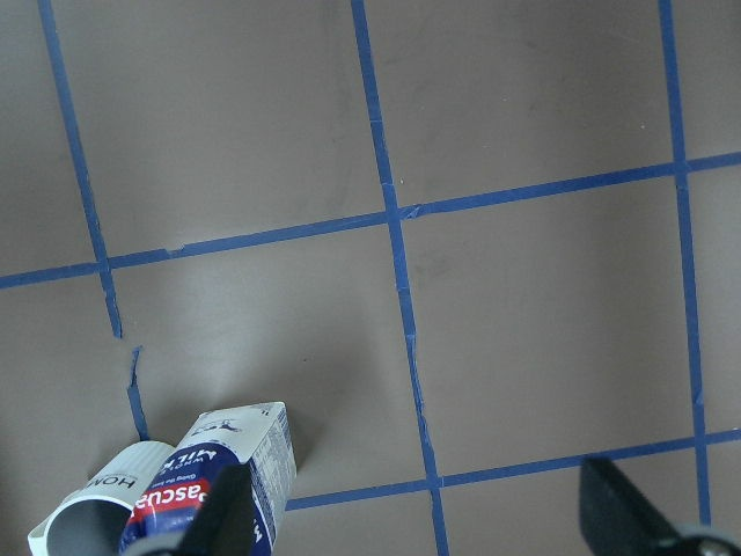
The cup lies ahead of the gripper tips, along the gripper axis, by 246mm.
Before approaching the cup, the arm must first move 239mm left and 167mm down.
